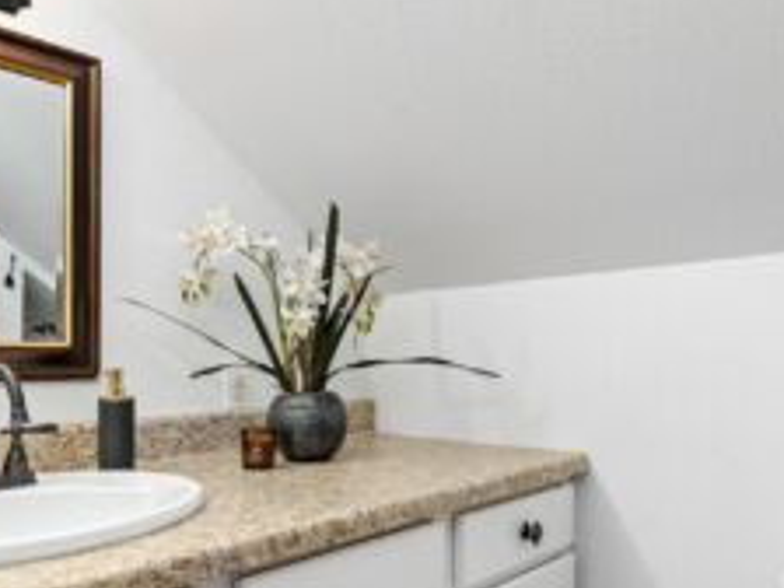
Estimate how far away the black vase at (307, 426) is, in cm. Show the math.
Edge pixels: (266, 420), (347, 420)
Physical size: about 16.6 cm
Size in the image = 347 - 266 = 81 px
Focal length: about 620 px
Distance = focal length * physical size / size in the image = 620 * 16.6 / 81 = 127.1 cm
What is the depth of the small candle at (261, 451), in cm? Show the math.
Edge pixels: (258, 426), (258, 470)
Physical size: about 8.3 cm
Size in the image = 470 - 426 = 44 px
Distance = focal length * physical size / size in the image = 620 * 8.3 / 44 = 117.0 cm
